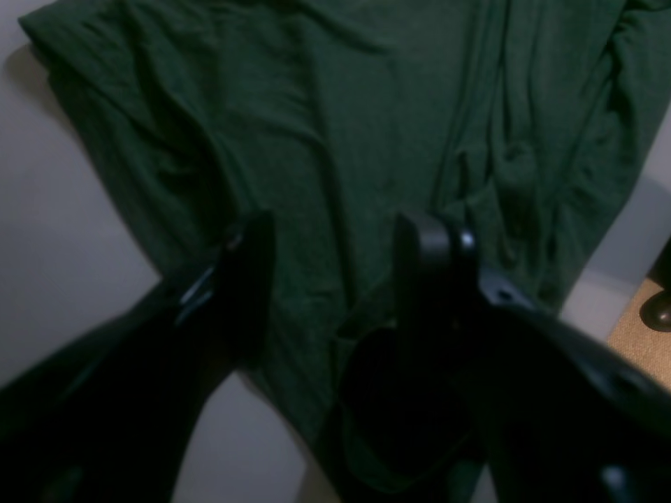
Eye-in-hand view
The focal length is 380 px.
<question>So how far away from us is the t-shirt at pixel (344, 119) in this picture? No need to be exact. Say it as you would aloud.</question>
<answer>Twenty-six centimetres</answer>
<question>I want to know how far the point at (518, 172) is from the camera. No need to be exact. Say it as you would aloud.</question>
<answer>Twenty-four centimetres</answer>
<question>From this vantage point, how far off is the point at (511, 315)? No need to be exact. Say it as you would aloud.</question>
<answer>Seven centimetres</answer>
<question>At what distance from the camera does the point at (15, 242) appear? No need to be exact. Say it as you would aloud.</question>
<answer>Twenty-three centimetres</answer>
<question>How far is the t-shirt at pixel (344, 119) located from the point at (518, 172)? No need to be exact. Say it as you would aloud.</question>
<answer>Twelve centimetres</answer>
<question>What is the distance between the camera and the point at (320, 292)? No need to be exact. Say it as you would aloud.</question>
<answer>Twenty-two centimetres</answer>
